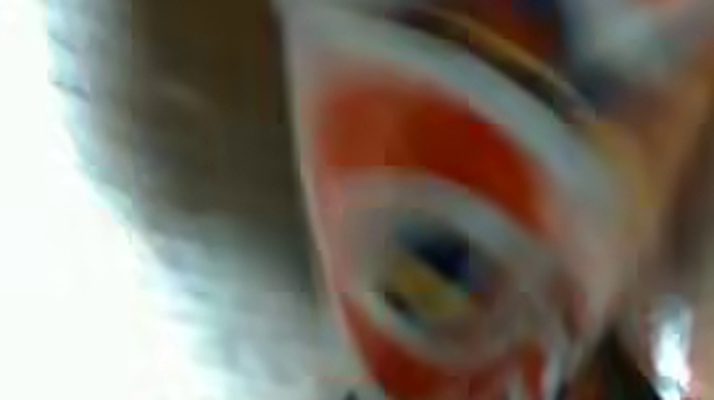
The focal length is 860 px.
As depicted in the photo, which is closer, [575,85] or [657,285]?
[575,85]

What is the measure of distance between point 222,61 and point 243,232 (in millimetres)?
19

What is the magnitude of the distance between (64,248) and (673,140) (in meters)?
0.061

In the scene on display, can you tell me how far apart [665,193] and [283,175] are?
0.130 feet

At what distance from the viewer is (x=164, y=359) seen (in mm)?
97

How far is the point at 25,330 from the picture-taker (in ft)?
0.308

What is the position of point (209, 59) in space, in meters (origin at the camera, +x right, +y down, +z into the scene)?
(-0.013, -0.013, 0.079)

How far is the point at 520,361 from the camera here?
0.076 m

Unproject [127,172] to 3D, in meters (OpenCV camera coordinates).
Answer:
(-0.021, -0.003, 0.085)

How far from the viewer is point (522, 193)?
71mm

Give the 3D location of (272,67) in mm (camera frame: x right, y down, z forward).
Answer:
(-8, -12, 79)

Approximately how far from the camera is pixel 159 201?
86 millimetres

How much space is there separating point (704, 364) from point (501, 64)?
0.189 ft

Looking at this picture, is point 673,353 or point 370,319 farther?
point 673,353

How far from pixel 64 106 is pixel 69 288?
0.021 m

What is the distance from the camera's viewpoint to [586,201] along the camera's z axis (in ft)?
0.241

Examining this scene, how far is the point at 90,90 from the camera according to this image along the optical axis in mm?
80

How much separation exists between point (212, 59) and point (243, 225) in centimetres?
1.8

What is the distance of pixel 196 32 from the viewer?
0.253 ft

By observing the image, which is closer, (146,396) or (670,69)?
(670,69)

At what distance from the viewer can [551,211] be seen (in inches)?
2.84
